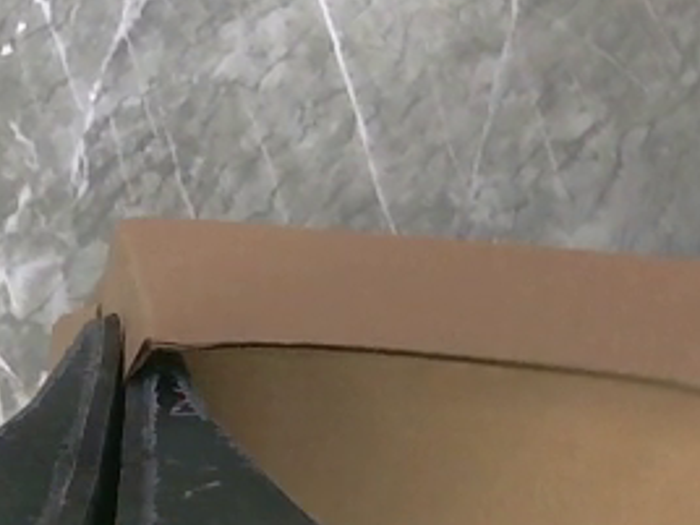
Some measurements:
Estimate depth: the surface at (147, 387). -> about 0.114 metres
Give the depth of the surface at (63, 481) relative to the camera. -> about 0.086 metres
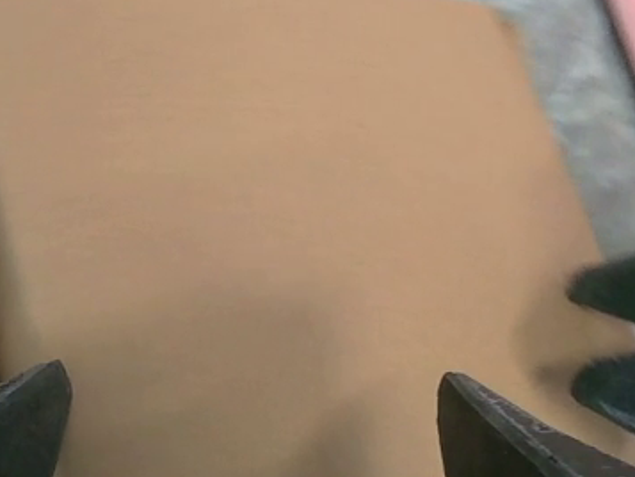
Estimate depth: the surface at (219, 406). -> about 0.169 metres
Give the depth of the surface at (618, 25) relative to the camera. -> about 0.560 metres
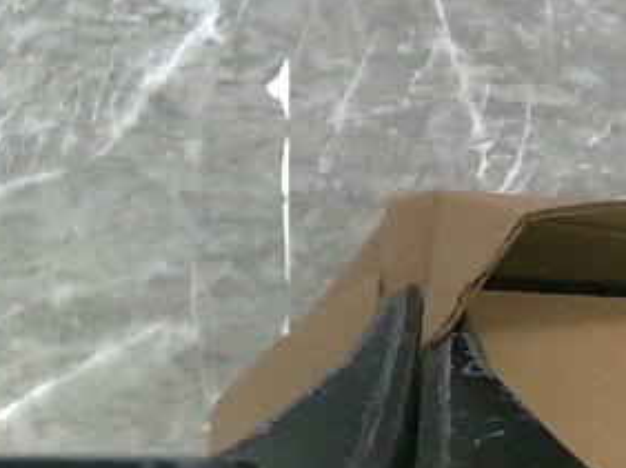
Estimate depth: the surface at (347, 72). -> about 0.391 metres
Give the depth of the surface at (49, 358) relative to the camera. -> about 0.321 metres
